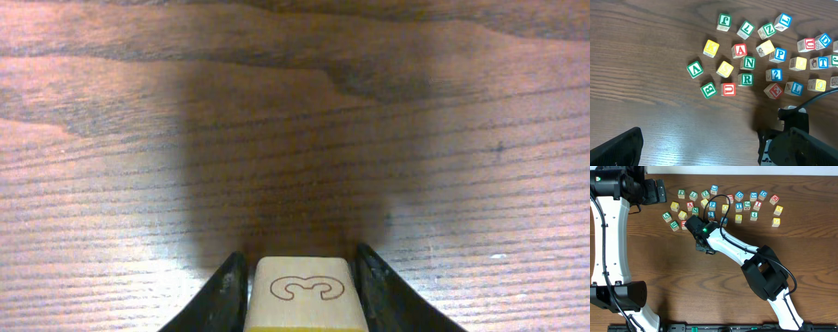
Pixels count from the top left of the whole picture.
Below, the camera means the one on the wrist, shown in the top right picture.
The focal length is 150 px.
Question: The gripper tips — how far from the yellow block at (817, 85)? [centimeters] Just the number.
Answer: 41.1

